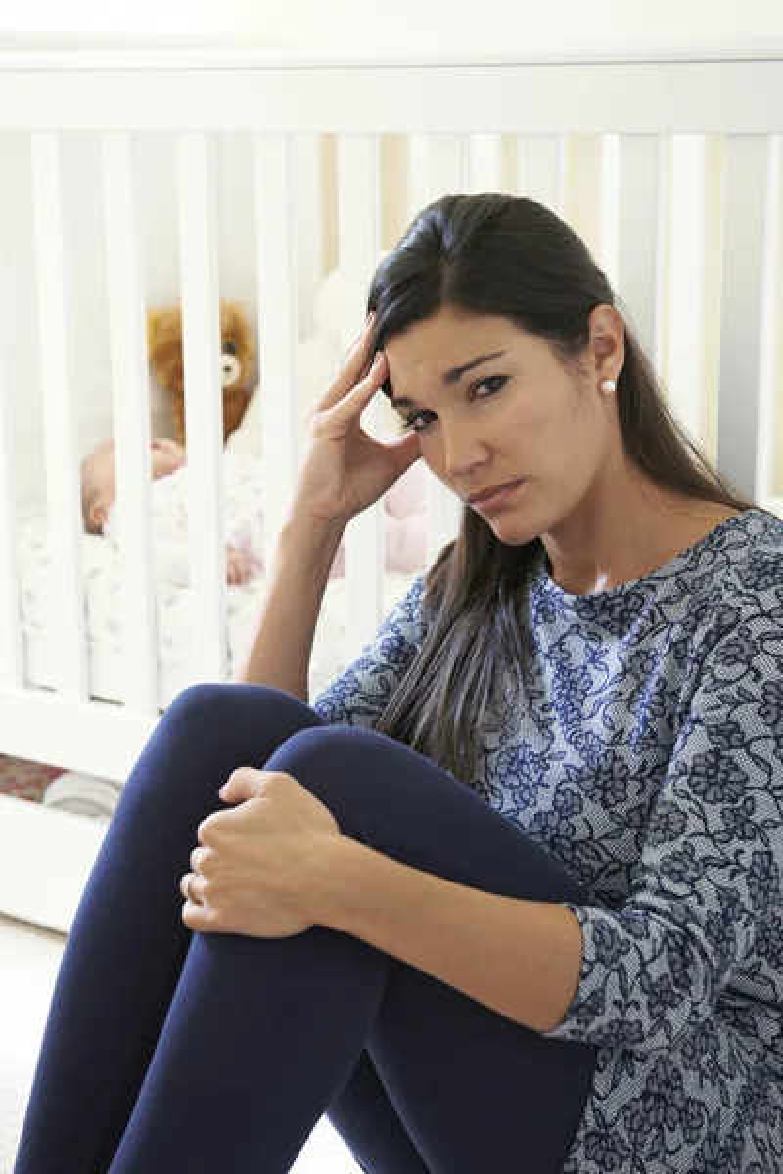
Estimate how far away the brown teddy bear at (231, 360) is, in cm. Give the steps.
Opposite edges: (224, 301), (224, 441)
Physical size ≈ 19.3 cm
Size in pixels = 441 − 301 = 140 px
Focal length ≈ 2630 px
Distance = focal length × physical size / size in pixels = 2630 × 19.3 / 140 = 362.6 cm
